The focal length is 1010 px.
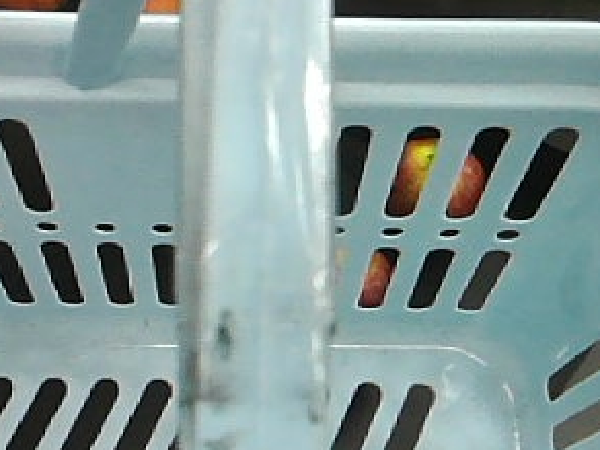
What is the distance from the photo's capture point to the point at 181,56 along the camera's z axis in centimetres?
9.9

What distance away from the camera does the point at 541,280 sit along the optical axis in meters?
0.316

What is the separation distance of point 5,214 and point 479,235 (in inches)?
5.43

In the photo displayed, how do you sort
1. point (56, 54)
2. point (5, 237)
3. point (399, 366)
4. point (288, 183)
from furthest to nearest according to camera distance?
1. point (399, 366)
2. point (5, 237)
3. point (56, 54)
4. point (288, 183)

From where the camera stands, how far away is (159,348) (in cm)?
35.2

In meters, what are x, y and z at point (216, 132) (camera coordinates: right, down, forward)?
(-0.008, -0.009, 0.094)

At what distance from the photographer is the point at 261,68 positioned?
0.095 meters

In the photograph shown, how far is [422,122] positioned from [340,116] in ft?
0.066

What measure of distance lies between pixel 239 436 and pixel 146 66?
6.36 inches

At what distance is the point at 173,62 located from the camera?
0.237 metres

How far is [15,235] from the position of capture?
301mm

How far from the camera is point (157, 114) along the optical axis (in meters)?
0.248

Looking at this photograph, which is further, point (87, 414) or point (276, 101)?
point (87, 414)

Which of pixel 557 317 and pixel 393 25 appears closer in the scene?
pixel 393 25

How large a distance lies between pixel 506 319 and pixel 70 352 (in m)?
0.149

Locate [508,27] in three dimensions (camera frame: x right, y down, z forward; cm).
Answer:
(4.6, -4.4, 23.3)

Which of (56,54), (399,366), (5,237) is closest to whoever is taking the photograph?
(56,54)

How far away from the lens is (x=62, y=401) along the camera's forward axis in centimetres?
33.9

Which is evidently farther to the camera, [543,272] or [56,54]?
[543,272]

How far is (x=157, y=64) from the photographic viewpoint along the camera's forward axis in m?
0.237

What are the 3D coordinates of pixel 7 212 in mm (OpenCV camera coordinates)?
(-84, -4, 289)

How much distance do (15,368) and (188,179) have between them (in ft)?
0.878

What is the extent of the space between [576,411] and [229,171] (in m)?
0.251
